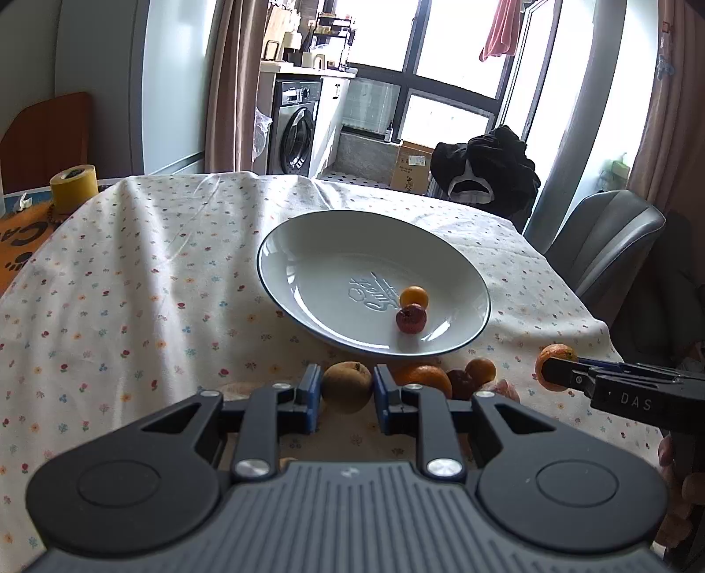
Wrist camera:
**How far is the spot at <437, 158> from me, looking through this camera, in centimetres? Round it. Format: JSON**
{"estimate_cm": 116}

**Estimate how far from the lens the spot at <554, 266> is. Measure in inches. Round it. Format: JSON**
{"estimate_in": 44}

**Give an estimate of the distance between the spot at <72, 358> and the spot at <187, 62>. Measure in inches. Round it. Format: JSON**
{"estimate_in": 40}

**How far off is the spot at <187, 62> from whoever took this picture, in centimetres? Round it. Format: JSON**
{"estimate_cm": 75}

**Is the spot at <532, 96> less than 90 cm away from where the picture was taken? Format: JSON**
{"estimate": false}

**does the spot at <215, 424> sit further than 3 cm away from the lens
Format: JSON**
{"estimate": true}

